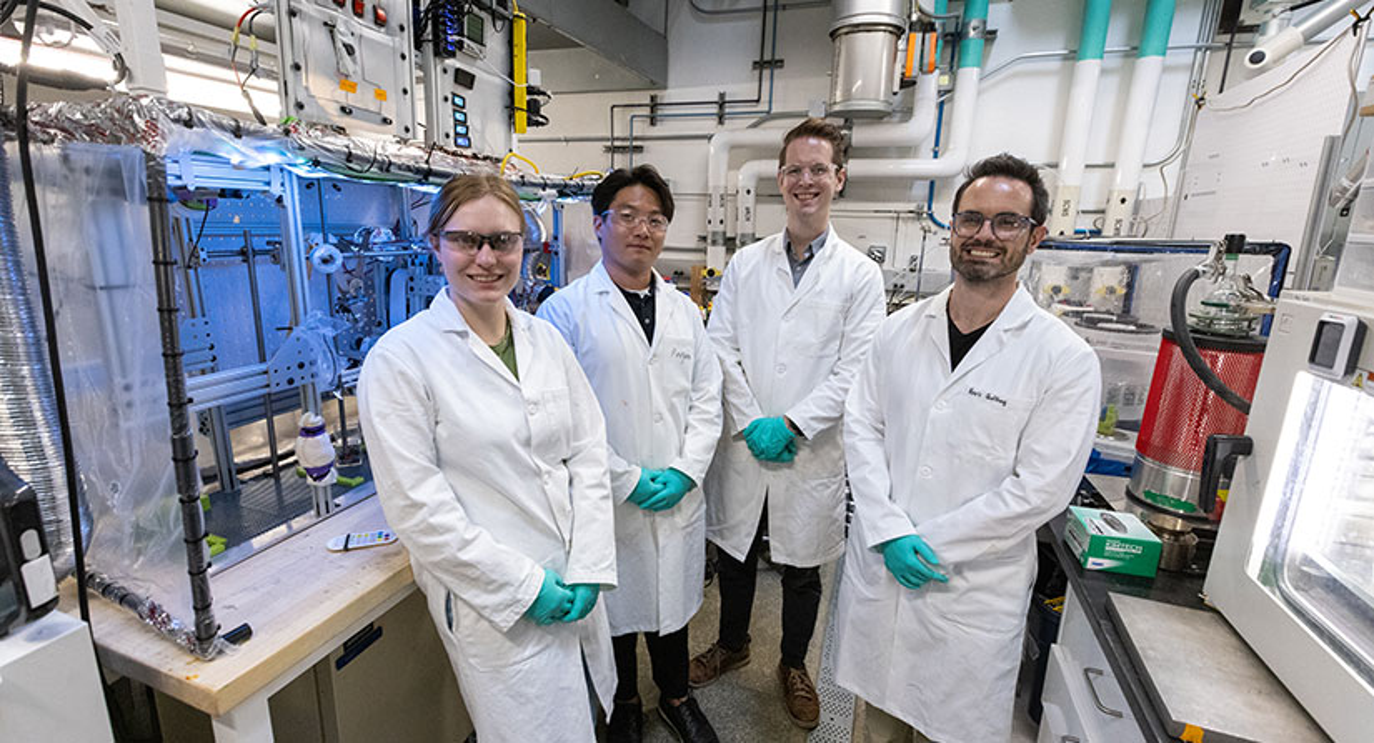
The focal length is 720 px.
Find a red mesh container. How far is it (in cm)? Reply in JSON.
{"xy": [1193, 398], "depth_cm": 128.7}
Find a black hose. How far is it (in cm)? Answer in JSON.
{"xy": [1193, 349], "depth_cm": 118.1}
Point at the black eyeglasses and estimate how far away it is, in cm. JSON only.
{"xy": [1000, 224], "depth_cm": 120.3}
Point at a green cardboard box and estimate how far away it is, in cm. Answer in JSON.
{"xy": [1111, 542], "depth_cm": 117.1}
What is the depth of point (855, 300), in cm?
168.8
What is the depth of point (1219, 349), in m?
1.241
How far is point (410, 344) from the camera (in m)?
1.116
